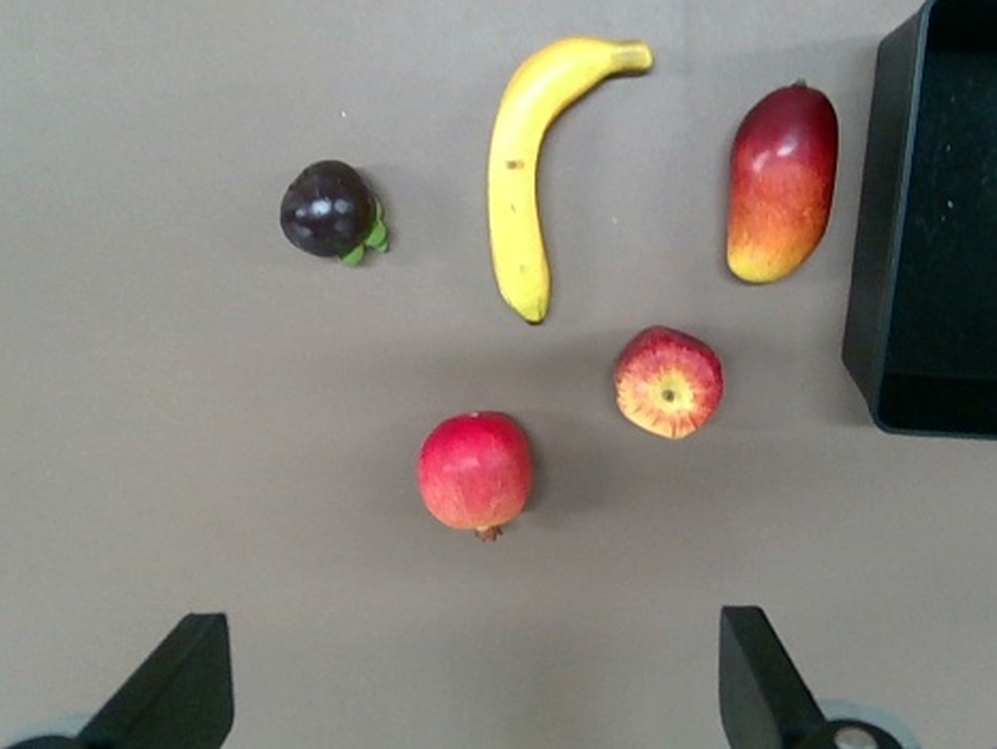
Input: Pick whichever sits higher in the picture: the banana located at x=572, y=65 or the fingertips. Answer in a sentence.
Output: In the picture, the banana located at x=572, y=65 appears higher than the fingertips.
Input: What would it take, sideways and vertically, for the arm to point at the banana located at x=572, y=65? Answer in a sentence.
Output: Translate 34 millimetres right and 185 millimetres up.
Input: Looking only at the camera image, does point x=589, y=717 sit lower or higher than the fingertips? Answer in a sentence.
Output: In the camera image, point x=589, y=717 appears lower than the fingertips.
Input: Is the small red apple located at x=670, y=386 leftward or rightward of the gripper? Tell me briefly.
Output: Right, no doubt.
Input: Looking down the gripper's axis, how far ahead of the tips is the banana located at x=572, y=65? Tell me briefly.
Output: Around 361 millimetres forward.
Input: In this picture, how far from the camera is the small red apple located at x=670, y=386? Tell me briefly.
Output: Depth: 510 millimetres.
